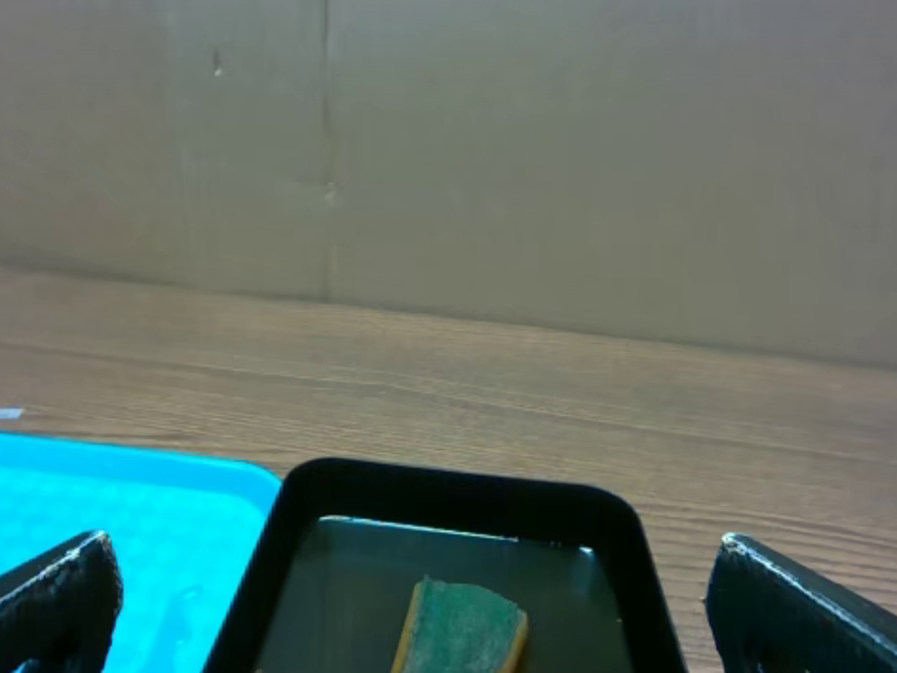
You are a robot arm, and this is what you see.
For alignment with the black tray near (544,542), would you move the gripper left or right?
right
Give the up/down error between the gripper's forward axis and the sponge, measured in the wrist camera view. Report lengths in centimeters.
15.1 down
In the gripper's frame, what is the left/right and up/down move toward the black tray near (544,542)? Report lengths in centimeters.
7.4 right and 17.7 down
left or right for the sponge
right
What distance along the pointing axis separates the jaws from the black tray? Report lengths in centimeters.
19.8
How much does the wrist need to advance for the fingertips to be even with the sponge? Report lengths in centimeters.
11.8
